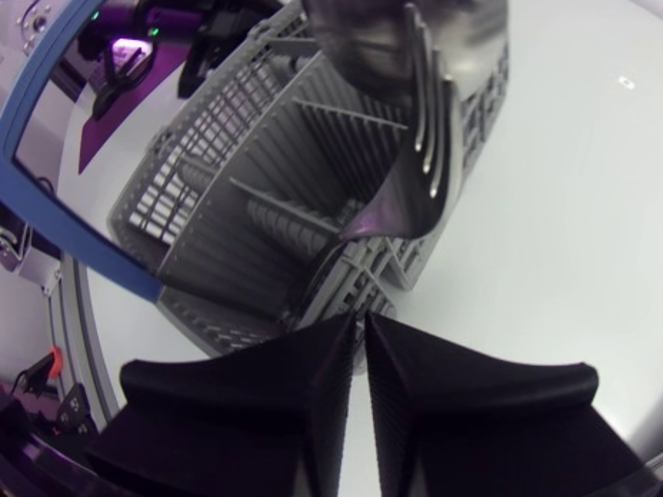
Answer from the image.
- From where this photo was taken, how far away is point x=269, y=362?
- approximately 6.4 cm
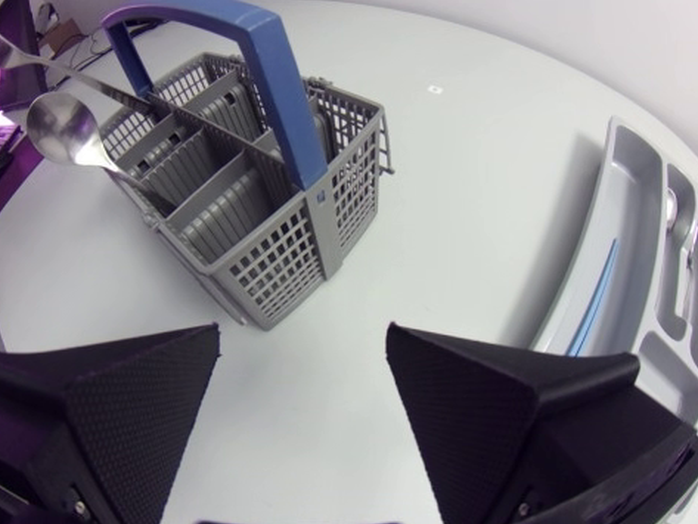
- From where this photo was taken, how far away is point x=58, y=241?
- approximately 31.6 cm
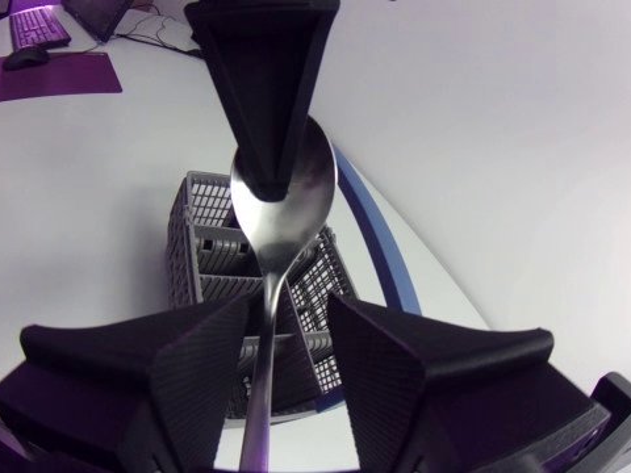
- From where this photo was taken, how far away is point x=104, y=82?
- approximately 44.9 cm
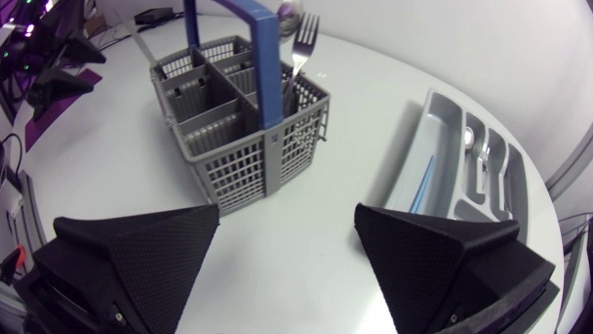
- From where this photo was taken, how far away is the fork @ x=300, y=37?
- approximately 22.7 cm
